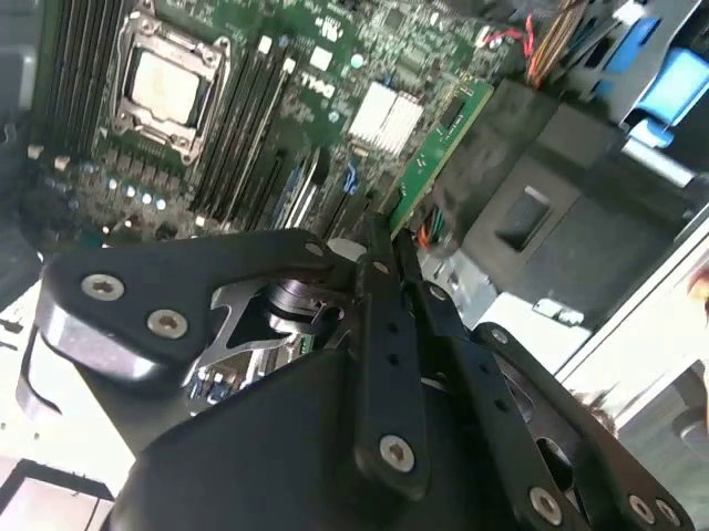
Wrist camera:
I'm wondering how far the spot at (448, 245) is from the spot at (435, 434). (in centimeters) They're about 24.6 cm apart.
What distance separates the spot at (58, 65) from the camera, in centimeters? About 31.6 cm.
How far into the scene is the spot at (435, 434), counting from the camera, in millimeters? Around 82 mm.
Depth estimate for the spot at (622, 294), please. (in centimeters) That's 24.7 cm.
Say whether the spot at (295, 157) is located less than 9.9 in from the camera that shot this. no
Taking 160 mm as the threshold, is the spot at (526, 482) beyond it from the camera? no
